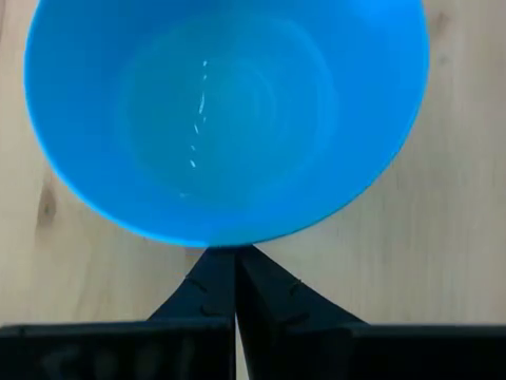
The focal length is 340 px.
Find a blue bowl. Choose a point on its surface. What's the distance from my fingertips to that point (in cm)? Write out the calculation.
Where the fingertips would meet: at (237, 253), depth ≈ 11.0 cm
Blue bowl: at (225, 110), depth ≈ 14.4 cm
Ahead = object depth - fingertip depth = 14.4 - 11.0 = 3.4 cm
Right of the fingertips ≈ -0.2 cm
Down from the fingertips ≈ -5.4 cm
Distance = √(ahead² + right² + down²) = √(3.4² + (-0.2)² + (-5.4)²) = 6.4 cm
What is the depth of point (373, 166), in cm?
9.5
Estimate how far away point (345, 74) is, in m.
0.12
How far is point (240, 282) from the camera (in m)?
0.09
